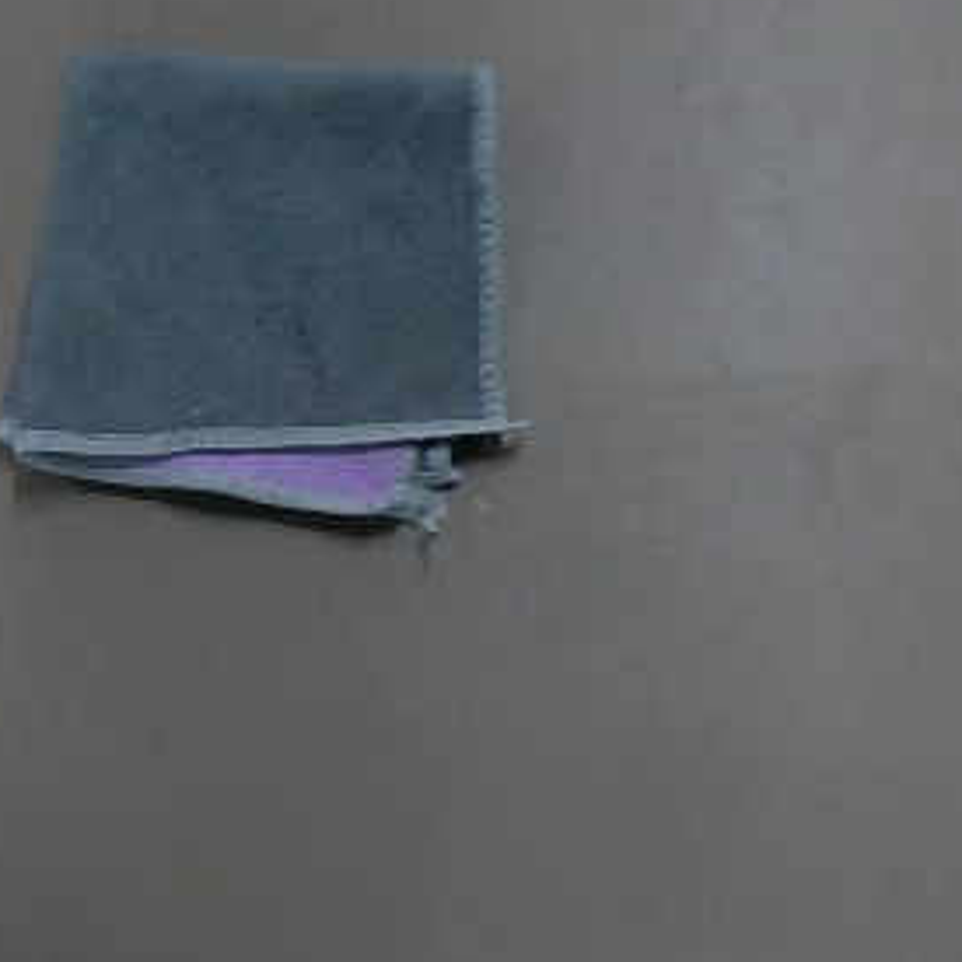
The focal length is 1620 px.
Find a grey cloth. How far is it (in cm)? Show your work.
Position in the image: (267, 236)
Opposite edges: (35, 269), (499, 296)
Size in pixels = sqrt((499 - 35)**2 + (296 - 269)**2) = 465 px
Physical size ~ 12.6 cm
Distance = focal length * physical size / size in pixels = 1620 * 12.6 / 465 = 43.9 cm
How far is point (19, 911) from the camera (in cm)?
41.5
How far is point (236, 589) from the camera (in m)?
0.43
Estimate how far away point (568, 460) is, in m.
0.43
